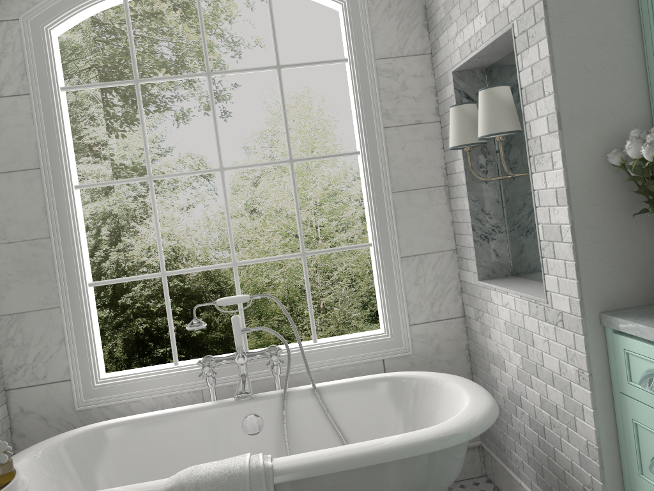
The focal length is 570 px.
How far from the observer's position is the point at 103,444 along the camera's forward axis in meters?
2.67

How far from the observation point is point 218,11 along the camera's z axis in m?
8.05

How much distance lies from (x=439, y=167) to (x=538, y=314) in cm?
113

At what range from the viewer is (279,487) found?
6.72 feet

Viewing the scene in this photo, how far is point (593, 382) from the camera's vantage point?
6.65 feet

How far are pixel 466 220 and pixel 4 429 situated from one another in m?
2.60

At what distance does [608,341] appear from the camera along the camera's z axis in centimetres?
201

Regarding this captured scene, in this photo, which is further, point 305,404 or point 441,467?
point 305,404

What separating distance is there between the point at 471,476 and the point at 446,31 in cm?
247

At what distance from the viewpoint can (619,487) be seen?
6.70 ft

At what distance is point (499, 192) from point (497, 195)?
0.02 meters

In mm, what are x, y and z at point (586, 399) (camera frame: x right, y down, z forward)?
(944, 645, 2058)

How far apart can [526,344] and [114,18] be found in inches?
292

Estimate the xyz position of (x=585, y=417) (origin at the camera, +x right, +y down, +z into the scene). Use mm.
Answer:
(951, 719, 2083)

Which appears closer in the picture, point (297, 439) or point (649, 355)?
point (649, 355)

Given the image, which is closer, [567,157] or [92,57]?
[567,157]

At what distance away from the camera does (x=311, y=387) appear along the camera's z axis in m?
2.85

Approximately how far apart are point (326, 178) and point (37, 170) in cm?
554

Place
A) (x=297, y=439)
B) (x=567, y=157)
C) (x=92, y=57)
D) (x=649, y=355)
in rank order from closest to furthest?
1. (x=649, y=355)
2. (x=567, y=157)
3. (x=297, y=439)
4. (x=92, y=57)

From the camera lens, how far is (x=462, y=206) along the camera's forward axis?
3.04 m

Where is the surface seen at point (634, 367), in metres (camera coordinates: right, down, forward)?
(1.03, 0.49, 1.89)

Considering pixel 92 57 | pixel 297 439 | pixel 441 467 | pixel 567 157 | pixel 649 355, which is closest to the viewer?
pixel 649 355

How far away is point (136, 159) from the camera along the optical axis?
7.92 m
